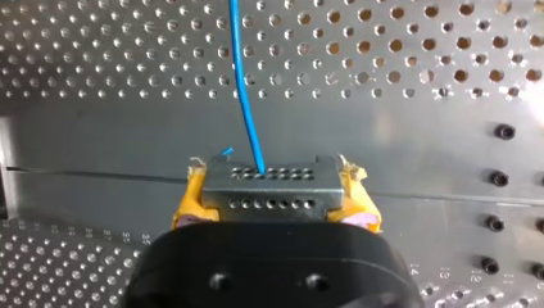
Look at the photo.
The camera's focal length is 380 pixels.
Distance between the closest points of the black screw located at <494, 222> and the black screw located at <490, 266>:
19 millimetres
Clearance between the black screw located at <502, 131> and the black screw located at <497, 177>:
21 millimetres
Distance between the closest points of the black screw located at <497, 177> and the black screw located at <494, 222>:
21 millimetres
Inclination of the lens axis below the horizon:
70 degrees
